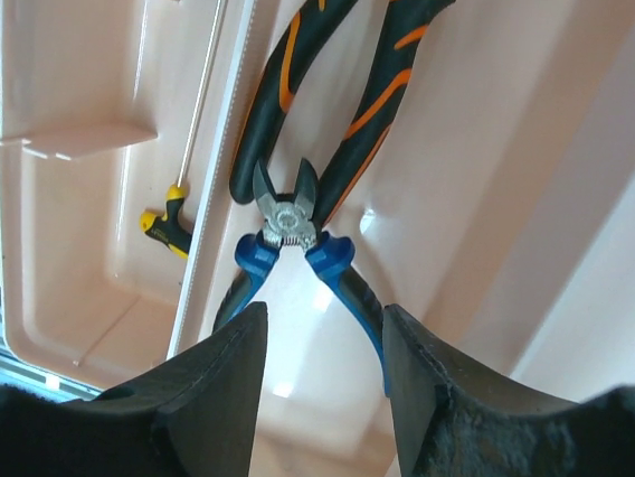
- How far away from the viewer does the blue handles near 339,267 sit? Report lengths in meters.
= 0.197
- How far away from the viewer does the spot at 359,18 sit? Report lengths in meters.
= 0.184
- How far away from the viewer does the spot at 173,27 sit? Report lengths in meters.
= 0.320
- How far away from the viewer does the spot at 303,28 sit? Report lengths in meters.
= 0.180
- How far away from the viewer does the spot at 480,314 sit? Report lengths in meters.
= 0.173
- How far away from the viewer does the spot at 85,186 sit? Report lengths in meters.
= 0.338
